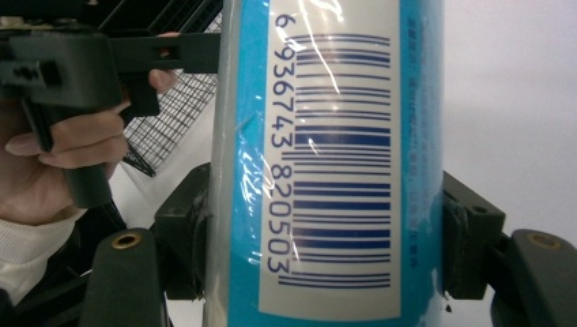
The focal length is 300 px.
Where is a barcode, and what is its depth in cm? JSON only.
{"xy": [331, 240], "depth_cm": 5.1}
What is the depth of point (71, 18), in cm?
18.5
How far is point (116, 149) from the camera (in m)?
0.198
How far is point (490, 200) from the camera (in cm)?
15.9
